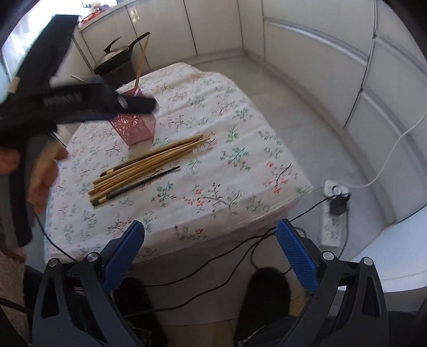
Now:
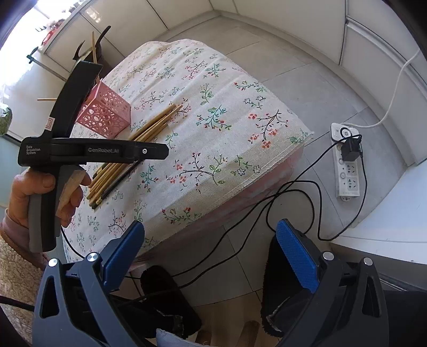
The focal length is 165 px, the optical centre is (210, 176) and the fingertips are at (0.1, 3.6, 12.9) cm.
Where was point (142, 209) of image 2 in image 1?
[153, 221]
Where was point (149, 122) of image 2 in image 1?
[174, 143]
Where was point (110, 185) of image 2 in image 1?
[120, 189]
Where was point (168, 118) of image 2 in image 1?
[194, 145]
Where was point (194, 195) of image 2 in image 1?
[208, 219]
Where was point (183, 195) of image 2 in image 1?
[198, 217]
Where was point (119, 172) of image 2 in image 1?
[133, 179]
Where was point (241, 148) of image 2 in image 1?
[256, 188]
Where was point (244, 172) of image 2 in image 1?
[256, 208]
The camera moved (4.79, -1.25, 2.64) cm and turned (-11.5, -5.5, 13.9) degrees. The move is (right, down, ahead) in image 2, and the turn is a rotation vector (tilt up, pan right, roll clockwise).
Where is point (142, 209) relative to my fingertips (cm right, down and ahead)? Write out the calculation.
In image 1: (153, 221)
Lens distortion: small
Without the rotation = (153, 221) rotated by (11.5, 5.5, -13.9) degrees = (180, 196)
Shift in x = 180 − 142 = 38 px
Pixels from centre = 180 − 210 = -30 px
Depth = (focal length × move right − pixels from centre × move ahead) / shift = (165 × 4.79 − (-30) × 2.64) / 38 = (790.35 − (-79.2)) / 38 = 869.55 / 38 = 22.9 cm
Right of the camera ≈ -10.2 cm
Down from the camera ≈ 5.0 cm
Offset = (right, down, depth) − fingertips = (-10.2, 5.0, 22.9) − (0.1, 3.6, 12.9) = (-10.3, 1.4, 10.0) cm
Between the fingers? no
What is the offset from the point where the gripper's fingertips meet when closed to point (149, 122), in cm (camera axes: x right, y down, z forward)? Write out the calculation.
In image 1: (174, 143)
Lens distortion: too large to triangulate
Depth ≈ 26.2 cm
Right of the camera ≈ -10.7 cm
Down from the camera ≈ -9.4 cm
Offset = (right, down, depth) − fingertips = (-10.7, -9.4, 26.2) − (0.1, 3.6, 12.9) = (-10.8, -13.0, 13.3) cm
Between the fingers? no
